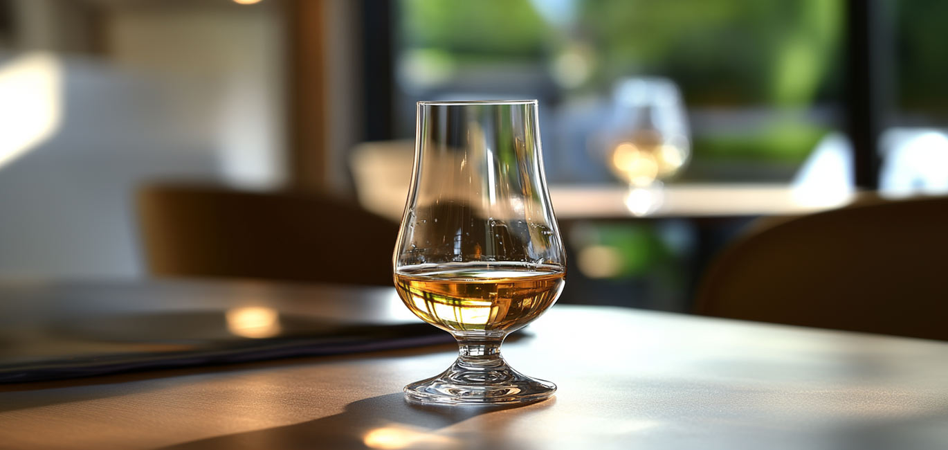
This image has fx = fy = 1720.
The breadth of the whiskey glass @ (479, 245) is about 6 cm.
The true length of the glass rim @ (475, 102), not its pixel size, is 5 cm.
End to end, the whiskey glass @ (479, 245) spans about 12 cm.
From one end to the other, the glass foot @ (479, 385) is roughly 6 cm.
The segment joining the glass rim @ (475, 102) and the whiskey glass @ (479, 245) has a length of 6 cm.
